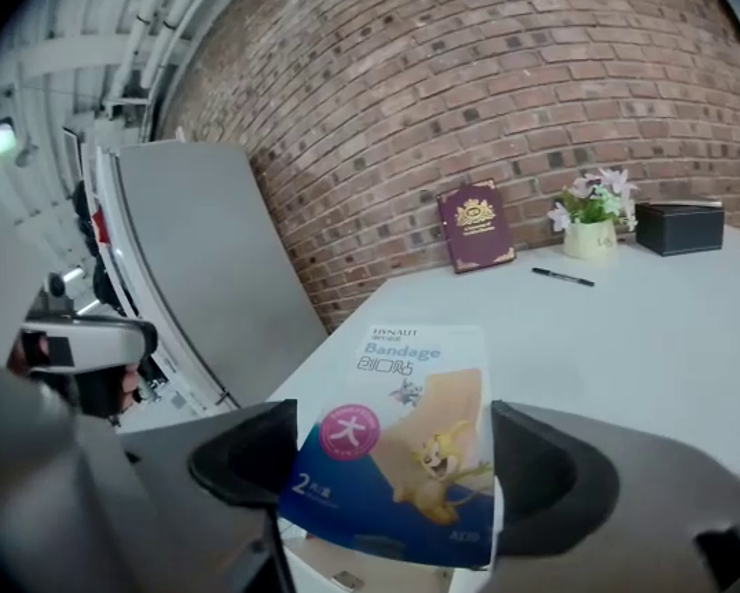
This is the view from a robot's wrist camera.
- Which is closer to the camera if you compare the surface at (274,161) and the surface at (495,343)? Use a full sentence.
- When the surface at (274,161) and the surface at (495,343) are compared by distance to the camera, the closer is the surface at (495,343).
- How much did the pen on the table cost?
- Can't tell from the photo.
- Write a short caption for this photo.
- A gripper holds a bandage packet with cartoon characters on it, near a white table by a brick wall.
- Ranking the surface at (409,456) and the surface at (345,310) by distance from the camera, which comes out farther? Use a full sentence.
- Between the surface at (409,456) and the surface at (345,310), the greater distance from the camera belongs to the surface at (345,310).
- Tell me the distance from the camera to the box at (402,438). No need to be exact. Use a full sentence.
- Seen from the camera, the box at (402,438) lies at a depth of 7 cm.
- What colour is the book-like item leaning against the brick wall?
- It is dark maroon with gold decoration.
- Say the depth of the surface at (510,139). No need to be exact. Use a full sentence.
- In this image, the depth of the surface at (510,139) is roughly 39 cm.
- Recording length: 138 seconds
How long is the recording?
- 138 seconds
